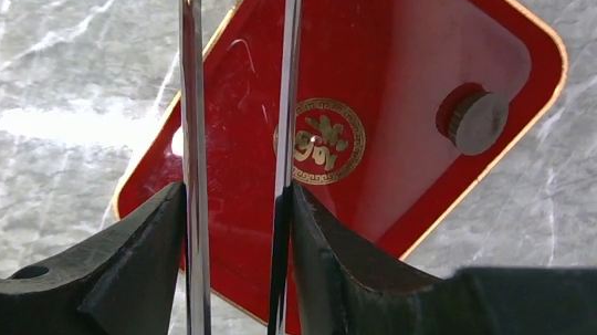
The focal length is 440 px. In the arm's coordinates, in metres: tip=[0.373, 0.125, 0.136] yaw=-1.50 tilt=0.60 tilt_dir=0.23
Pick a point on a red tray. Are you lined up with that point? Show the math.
Red tray: at (406, 25)
Going straight down, the gripper lands at: (266, 113)
Error right in the image ≈ 0.078 m
Error up in the image ≈ 0.052 m
Image right, in the arm's axes = (cos(yaw), sin(yaw)) = (cos(-1.50), sin(-1.50)) = (0.071, -0.997)
Image up, in the arm's axes = (-sin(yaw), cos(yaw)) = (0.997, 0.071)
Move = error right × image right + error up × image up = 0.078 × (0.071, -0.997) + 0.052 × (0.997, 0.071) = (0.057, -0.074) m
New position = tip + move = (0.373, 0.125) + (0.057, -0.074) = (0.430, 0.051) m
Length of the move = √(0.057² + (-0.074)²) = 0.093 m
Lined up (within 0.02 m)? 0.093 ≥ 0.02, so no
